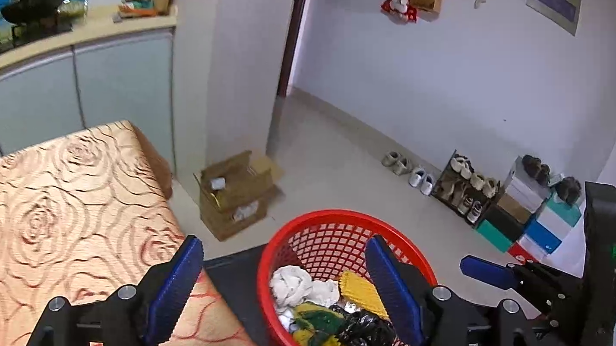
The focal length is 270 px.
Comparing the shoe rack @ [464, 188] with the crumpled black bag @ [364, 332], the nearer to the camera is the crumpled black bag.
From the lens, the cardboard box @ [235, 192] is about 0.955 m away.
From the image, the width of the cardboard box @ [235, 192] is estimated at 0.370 m.
